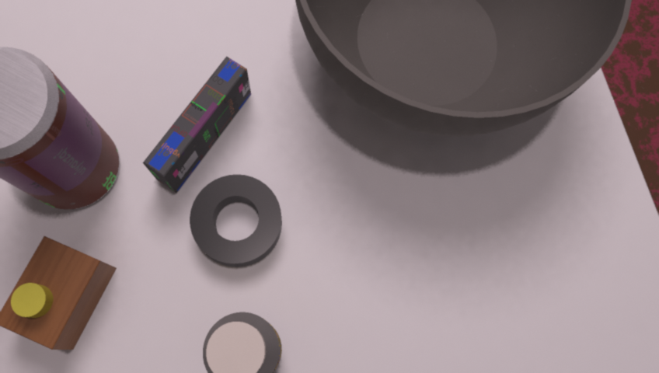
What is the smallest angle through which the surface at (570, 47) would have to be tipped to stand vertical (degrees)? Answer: 21°
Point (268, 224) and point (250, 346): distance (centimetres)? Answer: 12 cm
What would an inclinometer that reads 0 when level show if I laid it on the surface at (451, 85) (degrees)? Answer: 0°
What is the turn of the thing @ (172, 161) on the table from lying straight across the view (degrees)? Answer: 57°
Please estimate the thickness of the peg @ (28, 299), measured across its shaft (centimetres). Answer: 2 cm
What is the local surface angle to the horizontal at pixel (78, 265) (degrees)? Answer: 0°
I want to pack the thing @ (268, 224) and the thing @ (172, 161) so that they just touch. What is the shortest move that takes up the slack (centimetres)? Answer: 2 cm
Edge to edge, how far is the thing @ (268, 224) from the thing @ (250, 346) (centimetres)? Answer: 4 cm
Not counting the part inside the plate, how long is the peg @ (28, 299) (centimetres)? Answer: 1 cm
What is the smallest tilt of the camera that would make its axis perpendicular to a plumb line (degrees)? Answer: 74°
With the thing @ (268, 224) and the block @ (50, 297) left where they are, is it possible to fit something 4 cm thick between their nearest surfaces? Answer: yes
